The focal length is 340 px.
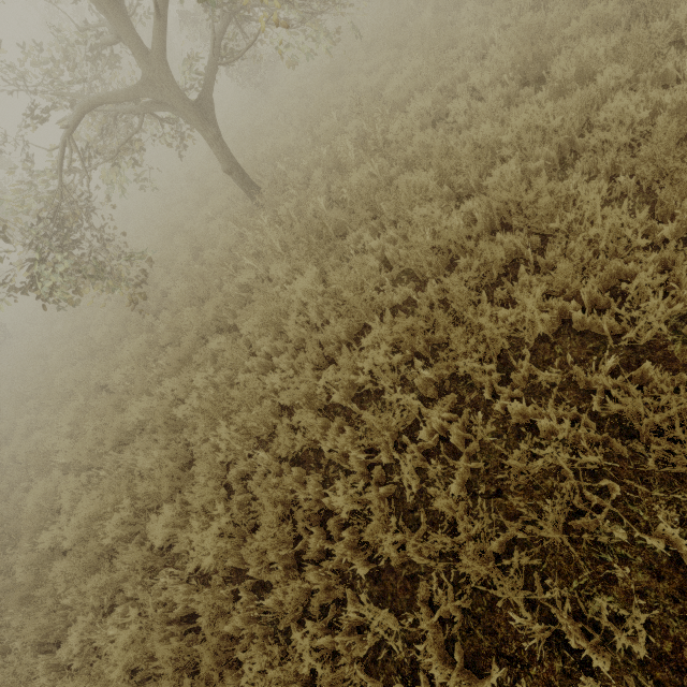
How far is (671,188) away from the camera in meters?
3.24

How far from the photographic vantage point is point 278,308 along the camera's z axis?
19.5 feet

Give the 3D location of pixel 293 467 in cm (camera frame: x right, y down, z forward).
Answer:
(-61, 152, 422)

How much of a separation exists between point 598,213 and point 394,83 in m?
6.24

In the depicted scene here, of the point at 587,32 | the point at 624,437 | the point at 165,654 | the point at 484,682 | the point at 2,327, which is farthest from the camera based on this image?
the point at 2,327

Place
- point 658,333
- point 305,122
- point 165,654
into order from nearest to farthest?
point 658,333, point 165,654, point 305,122

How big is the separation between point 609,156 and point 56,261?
9759 mm

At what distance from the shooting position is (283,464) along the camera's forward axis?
4.36 metres

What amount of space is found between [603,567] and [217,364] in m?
6.09

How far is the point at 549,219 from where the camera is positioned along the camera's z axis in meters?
4.01

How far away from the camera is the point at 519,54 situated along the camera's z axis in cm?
601

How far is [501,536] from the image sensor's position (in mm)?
2842

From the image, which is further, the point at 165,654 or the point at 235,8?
the point at 235,8

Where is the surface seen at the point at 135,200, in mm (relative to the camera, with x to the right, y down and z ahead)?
(-10610, -7320, 17547)

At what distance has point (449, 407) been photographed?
148 inches

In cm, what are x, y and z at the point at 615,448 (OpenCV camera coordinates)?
(223, 86, 282)

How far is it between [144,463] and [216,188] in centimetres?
959

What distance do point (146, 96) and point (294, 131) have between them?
14.9 ft

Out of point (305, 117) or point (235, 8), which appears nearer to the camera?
point (235, 8)

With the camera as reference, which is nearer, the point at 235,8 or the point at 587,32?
the point at 587,32

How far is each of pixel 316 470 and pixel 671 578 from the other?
3.31 m

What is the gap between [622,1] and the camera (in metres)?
5.41

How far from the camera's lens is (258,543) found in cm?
361
